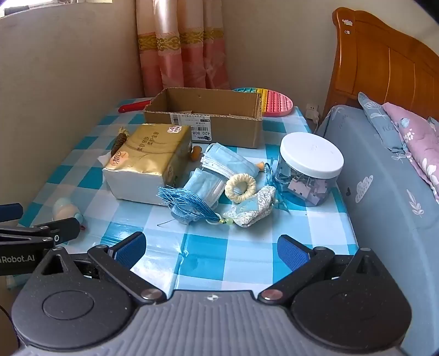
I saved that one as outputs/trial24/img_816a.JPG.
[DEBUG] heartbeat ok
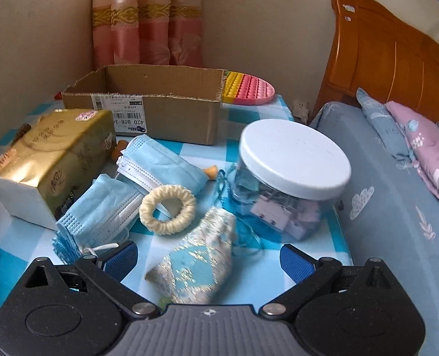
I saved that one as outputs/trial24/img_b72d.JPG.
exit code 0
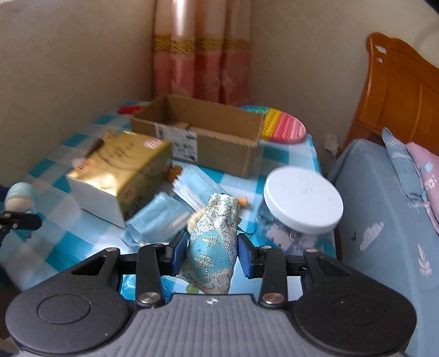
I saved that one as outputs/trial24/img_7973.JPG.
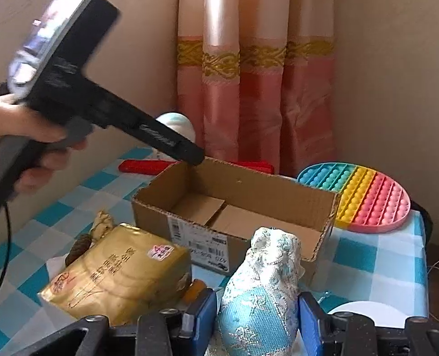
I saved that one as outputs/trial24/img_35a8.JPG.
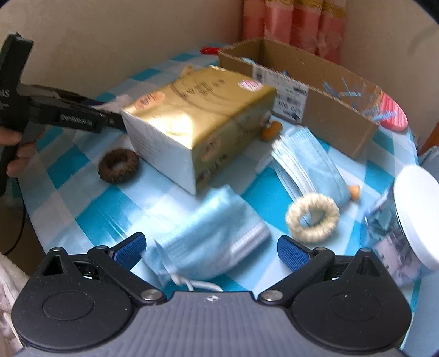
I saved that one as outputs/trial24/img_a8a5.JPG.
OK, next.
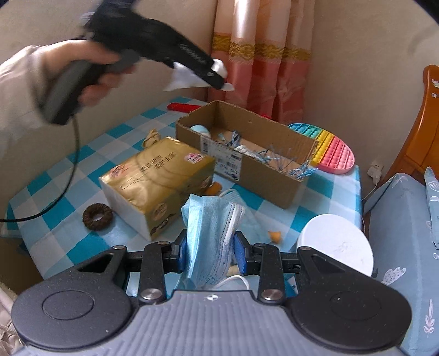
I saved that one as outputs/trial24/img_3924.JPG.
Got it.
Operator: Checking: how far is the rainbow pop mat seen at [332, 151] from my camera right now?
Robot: 44.1 cm
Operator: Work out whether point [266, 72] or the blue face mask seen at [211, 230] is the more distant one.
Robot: point [266, 72]
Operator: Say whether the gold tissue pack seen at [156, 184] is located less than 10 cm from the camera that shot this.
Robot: no
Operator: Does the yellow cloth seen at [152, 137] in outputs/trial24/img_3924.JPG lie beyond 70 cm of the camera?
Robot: no
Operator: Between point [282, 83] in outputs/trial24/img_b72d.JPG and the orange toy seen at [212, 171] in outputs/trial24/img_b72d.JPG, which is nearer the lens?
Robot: the orange toy seen at [212, 171] in outputs/trial24/img_b72d.JPG
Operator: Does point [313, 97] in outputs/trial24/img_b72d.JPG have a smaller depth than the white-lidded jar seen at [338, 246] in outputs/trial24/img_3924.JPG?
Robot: no
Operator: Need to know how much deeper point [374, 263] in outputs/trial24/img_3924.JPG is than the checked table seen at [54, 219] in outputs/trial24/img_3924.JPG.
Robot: 33.7 cm
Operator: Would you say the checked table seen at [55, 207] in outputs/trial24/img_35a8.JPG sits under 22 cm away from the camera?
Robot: no
